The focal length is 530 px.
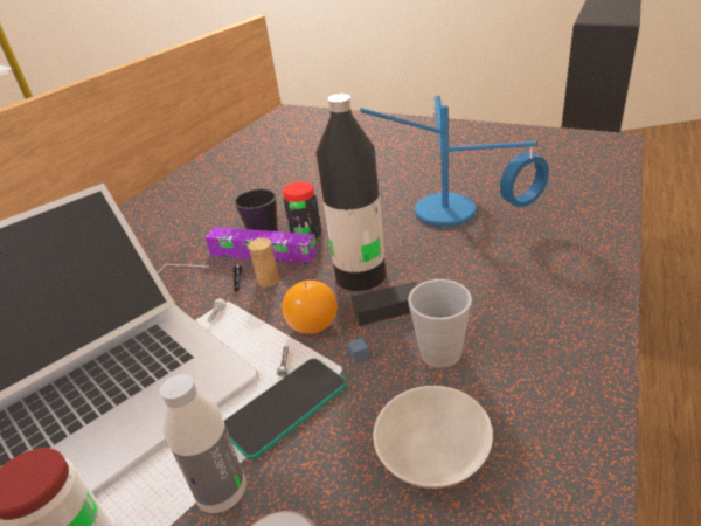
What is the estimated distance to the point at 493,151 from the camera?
4.229 feet

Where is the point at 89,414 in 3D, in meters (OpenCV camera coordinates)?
(-0.328, 0.192, 0.727)

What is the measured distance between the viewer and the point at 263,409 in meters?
0.701

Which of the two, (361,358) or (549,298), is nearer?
(361,358)

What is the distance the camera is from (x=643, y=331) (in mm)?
1881

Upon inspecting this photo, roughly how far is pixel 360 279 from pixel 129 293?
35.5 centimetres

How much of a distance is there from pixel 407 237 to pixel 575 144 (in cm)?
58.4

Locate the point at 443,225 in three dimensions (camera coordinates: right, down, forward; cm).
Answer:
(18.2, -7.4, 101.9)

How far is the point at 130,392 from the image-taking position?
75.0 cm

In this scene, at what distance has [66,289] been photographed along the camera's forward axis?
2.702 ft

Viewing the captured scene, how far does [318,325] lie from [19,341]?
1.322ft

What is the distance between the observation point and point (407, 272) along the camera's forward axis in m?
0.919

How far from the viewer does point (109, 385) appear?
0.766 metres

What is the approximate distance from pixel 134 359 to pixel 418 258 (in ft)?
1.553

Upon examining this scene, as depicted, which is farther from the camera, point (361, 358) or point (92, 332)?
point (92, 332)

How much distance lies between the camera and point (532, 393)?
675 mm

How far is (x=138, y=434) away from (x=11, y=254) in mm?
321

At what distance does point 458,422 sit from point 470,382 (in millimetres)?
78

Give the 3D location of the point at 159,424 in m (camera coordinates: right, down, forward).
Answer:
(-0.233, 0.200, 0.699)

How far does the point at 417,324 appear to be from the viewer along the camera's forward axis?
69.6cm
